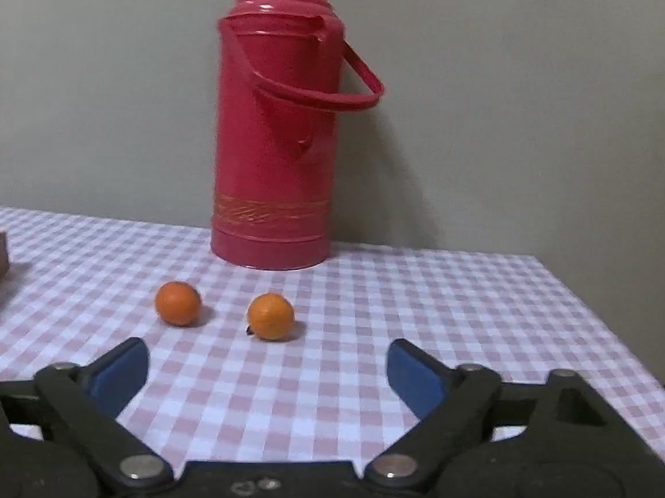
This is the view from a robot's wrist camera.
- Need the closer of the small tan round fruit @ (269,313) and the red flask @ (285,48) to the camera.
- the small tan round fruit
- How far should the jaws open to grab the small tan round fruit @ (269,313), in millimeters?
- 39 millimeters
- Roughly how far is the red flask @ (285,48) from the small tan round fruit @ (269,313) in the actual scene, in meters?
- 0.272 meters
